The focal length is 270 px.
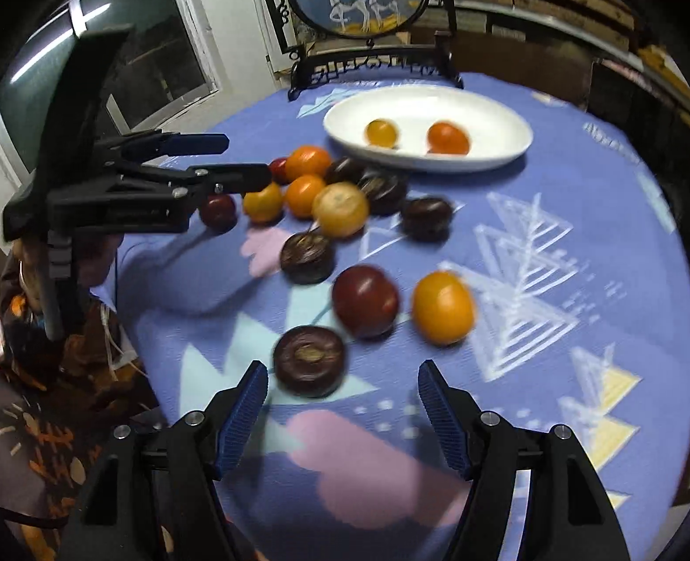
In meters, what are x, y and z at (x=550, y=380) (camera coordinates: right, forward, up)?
(0.121, 0.117, -0.057)

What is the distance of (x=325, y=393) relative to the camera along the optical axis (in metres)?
0.132

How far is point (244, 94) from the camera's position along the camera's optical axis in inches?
46.36

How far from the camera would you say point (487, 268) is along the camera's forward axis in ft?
0.563

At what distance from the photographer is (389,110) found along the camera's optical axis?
1.124ft

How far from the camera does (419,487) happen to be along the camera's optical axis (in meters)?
0.095

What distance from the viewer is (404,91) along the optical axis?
34.5cm

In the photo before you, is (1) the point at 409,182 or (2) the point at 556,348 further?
(1) the point at 409,182

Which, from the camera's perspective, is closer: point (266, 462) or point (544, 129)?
point (266, 462)

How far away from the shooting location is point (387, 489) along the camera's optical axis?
95mm

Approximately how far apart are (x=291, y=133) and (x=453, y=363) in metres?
0.383

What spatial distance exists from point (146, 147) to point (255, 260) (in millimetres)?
131

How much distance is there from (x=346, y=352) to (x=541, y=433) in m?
0.111

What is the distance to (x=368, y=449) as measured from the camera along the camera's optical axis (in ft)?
0.351

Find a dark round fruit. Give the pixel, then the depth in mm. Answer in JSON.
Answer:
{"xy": [309, 364], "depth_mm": 130}

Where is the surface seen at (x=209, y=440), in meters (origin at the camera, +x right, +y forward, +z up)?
(-0.041, 0.064, -0.048)

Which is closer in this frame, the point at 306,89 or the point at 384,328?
the point at 384,328

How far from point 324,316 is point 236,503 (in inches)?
4.86

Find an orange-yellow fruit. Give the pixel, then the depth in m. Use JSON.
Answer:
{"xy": [442, 307], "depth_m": 0.131}

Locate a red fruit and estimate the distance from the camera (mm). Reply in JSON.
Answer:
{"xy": [365, 299], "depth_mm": 135}
